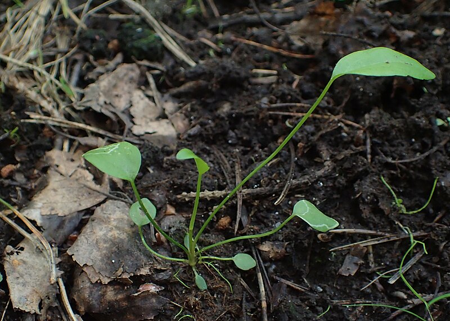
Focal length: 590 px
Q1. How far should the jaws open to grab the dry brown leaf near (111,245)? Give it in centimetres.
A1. Around 3.0 centimetres

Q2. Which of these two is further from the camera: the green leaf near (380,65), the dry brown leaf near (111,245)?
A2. The dry brown leaf

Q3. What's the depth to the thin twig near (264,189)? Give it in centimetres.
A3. Around 26.5 centimetres

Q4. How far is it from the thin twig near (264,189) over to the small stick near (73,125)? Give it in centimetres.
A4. Around 10.2 centimetres

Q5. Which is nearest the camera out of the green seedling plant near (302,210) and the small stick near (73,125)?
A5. The green seedling plant

